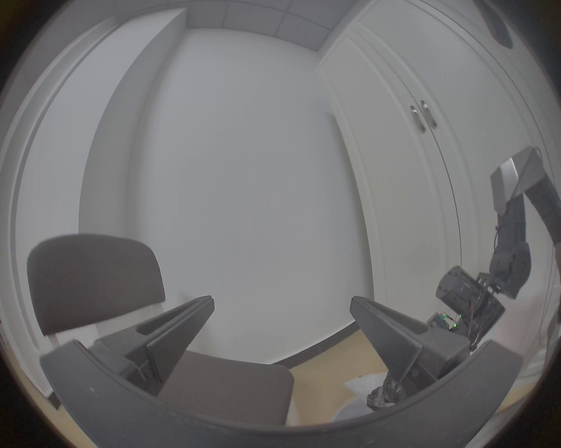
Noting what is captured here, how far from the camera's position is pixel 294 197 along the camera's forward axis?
2.559 feet

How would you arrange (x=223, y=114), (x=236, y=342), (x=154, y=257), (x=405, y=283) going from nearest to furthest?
(x=154, y=257)
(x=405, y=283)
(x=236, y=342)
(x=223, y=114)

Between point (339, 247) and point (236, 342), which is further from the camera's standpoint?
point (339, 247)

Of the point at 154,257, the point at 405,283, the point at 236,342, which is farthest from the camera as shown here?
the point at 236,342

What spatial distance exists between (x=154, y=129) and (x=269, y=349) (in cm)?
124.8

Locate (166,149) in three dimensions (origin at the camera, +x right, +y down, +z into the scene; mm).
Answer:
(-541, -357, 567)

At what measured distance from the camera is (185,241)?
0.56m

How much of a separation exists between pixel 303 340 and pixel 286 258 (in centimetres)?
47.3

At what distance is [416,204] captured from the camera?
0.43 meters

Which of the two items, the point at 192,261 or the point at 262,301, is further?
the point at 262,301

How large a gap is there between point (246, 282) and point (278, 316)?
23.5 centimetres

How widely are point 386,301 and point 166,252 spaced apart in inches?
39.10

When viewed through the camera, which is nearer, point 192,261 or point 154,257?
point 154,257

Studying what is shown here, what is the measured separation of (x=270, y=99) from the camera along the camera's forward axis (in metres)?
0.83

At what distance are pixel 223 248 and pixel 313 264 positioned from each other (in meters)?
0.46

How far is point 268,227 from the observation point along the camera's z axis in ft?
2.32

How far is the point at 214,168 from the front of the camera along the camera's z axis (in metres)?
0.65

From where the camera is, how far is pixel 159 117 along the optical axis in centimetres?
55.6

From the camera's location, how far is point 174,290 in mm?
514

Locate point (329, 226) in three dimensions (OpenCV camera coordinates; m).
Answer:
(0.282, 0.014, 0.841)

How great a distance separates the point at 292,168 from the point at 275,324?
81.0cm

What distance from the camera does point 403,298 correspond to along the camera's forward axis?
0.48 meters

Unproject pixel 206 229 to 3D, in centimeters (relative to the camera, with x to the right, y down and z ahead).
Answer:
(-31.5, 2.4, 60.2)
